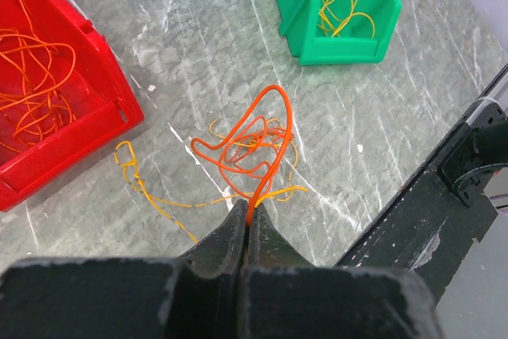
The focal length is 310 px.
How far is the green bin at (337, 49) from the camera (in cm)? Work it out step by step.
Real size ≈ 13.3 cm
Opposite edges: (279, 32), (392, 32)
Apparent size = 392 - 279 = 113 px
Distance from the camera = focal length × real size / apparent size = 310 × 13.3 / 113 = 36.5 cm
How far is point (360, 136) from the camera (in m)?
0.377
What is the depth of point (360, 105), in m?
0.388
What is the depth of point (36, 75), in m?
0.254
